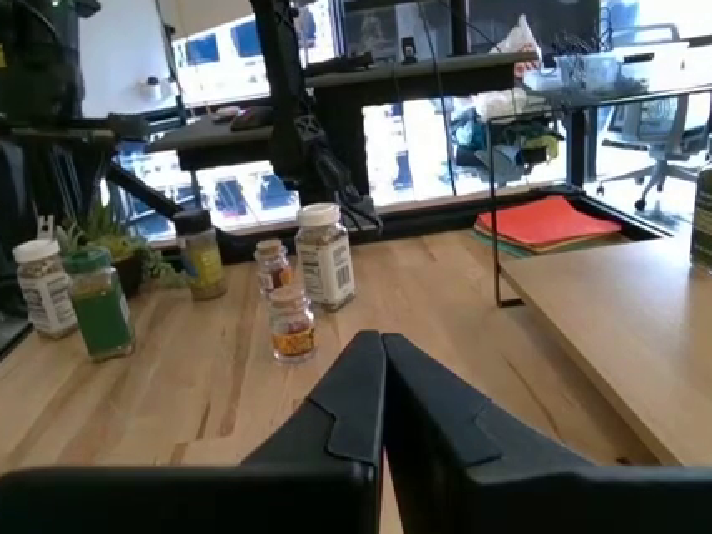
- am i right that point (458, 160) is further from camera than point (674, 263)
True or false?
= True
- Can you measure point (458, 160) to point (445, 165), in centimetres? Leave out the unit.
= 2.1
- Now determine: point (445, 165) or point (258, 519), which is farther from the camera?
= point (445, 165)
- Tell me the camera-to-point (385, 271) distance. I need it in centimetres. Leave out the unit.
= 66.1
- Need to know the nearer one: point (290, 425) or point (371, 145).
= point (290, 425)
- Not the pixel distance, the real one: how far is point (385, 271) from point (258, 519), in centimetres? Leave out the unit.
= 62.7
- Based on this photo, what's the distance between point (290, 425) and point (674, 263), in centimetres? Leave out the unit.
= 49.7
